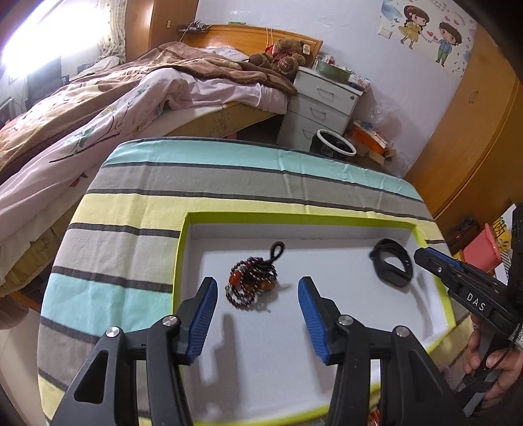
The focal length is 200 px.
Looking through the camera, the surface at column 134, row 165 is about 20.9 cm away.
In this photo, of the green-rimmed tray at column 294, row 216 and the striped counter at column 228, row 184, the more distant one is the striped counter.
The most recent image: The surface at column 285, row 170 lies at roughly 25.8 cm from the camera.
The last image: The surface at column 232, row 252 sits 17.0 cm from the camera.
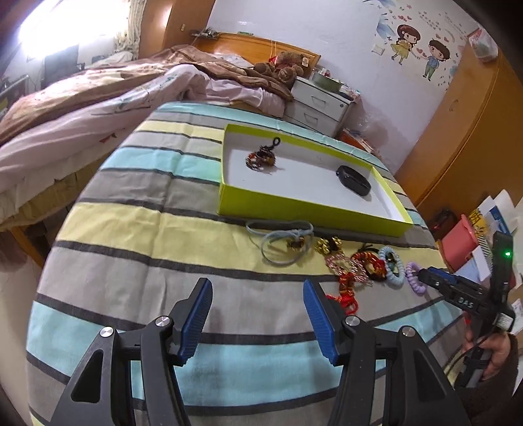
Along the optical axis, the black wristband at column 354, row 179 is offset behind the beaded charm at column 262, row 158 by 4.1 cm.
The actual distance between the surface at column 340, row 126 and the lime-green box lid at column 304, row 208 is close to 135.8 cm.
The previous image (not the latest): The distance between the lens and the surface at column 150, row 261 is 14.8 cm.
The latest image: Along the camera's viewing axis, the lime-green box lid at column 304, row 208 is 18.6 cm out.
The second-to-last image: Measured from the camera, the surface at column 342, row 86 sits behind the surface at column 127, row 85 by 31.2 cm.
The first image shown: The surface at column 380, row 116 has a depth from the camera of 110.2 cm.
